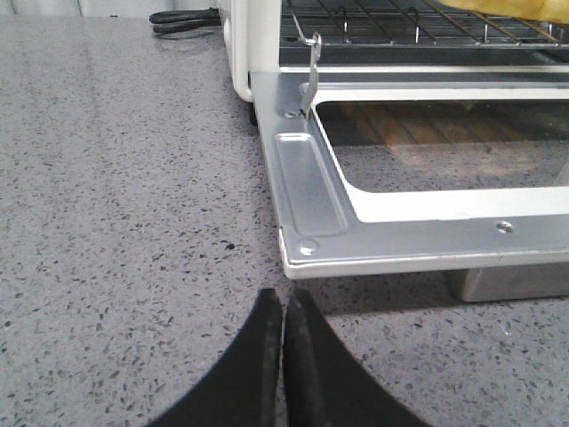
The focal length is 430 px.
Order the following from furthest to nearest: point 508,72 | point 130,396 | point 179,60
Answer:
point 179,60
point 508,72
point 130,396

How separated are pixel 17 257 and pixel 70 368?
0.07 m

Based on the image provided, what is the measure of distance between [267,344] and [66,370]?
93 mm

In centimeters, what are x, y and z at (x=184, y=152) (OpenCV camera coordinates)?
(-5.9, -2.4, 25.7)

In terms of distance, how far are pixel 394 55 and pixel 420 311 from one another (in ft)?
0.64

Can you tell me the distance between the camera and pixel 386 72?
0.903ft

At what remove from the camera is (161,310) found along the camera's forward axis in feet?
0.53

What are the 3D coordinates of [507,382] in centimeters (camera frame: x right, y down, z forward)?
(7.3, 6.2, 14.4)

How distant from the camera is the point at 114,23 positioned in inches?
18.93

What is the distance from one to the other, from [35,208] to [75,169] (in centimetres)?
3.6

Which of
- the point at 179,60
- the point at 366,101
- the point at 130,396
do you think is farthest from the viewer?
the point at 179,60

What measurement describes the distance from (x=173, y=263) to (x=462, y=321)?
4.55 inches

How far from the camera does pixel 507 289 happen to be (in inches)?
6.59

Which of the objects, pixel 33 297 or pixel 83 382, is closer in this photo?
pixel 83 382

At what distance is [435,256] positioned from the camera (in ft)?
0.47

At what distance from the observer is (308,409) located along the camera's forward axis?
0.07 m

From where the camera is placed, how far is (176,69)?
37.2cm

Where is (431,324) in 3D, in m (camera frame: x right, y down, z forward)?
(0.054, 0.048, 0.162)

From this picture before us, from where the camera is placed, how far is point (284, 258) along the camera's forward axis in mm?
139

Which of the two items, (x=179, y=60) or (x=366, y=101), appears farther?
(x=179, y=60)

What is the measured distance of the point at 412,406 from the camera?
13.5 cm

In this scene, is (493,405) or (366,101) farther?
(366,101)

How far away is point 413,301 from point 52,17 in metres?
0.51
